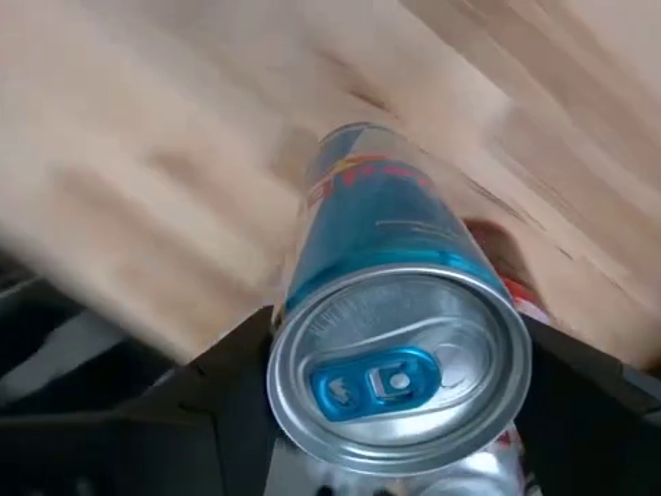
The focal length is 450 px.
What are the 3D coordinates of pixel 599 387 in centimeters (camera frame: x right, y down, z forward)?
(4.0, 2.1, 6.4)

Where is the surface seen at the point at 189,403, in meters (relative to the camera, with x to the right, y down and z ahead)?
(-0.019, 0.021, 0.062)

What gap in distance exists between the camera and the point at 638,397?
2.39 inches

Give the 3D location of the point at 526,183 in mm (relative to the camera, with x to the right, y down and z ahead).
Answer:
(126, -41, 279)

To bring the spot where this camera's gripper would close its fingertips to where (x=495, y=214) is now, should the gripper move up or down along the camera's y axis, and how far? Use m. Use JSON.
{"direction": "up", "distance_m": 0.041}

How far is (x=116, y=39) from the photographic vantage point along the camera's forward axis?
0.299 meters

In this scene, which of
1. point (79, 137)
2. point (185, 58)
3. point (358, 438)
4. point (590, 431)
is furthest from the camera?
point (79, 137)

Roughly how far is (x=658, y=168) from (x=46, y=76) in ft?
1.338

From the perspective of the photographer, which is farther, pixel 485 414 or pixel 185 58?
pixel 185 58

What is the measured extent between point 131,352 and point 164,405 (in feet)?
1.265

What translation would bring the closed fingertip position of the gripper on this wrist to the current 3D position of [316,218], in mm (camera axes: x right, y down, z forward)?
(-21, -26, 2)

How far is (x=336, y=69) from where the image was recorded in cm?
27.7

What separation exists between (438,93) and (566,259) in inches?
5.57

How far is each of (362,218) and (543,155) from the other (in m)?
0.223

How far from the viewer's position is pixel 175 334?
0.390 m

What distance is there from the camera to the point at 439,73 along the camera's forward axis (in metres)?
0.265

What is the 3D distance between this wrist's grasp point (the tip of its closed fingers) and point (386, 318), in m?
0.031

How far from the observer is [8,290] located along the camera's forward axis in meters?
0.405

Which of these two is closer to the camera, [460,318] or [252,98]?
[460,318]

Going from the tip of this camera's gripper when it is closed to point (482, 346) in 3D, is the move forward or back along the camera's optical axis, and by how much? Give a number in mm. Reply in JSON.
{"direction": "back", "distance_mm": 28}

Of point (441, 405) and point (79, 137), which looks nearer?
point (441, 405)

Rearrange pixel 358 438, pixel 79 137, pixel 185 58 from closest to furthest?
pixel 358 438, pixel 185 58, pixel 79 137

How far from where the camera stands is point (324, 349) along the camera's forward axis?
81 mm

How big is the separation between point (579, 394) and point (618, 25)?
0.827ft

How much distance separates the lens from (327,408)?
0.266ft

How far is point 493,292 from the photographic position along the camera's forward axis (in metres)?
0.075
